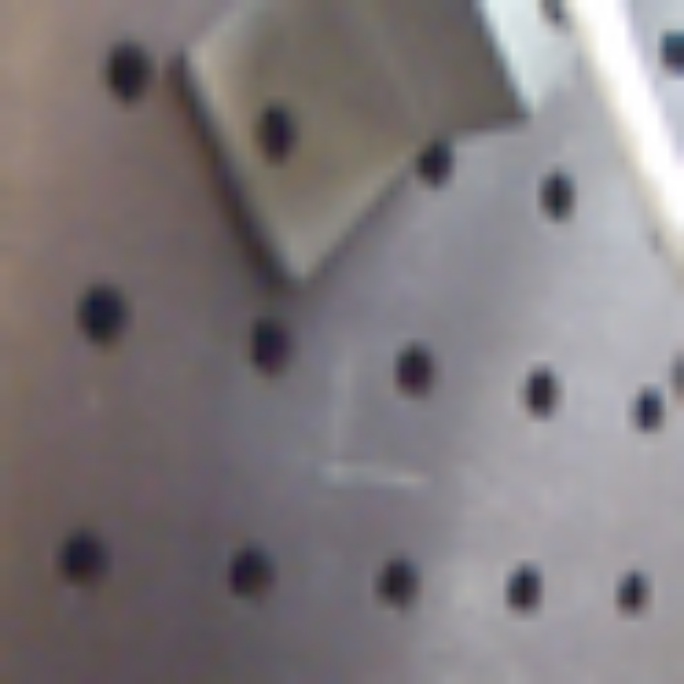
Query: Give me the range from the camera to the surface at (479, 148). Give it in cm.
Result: It's roughly 18.1cm from the lens.
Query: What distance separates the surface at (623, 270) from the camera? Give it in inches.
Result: Approximately 7.7in.
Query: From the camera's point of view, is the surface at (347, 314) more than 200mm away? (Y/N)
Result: N
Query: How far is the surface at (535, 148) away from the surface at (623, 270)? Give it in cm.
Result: 2.4cm or so.
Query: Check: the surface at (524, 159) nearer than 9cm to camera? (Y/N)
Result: N
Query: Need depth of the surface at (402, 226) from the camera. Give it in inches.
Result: Looks like 6.9in.
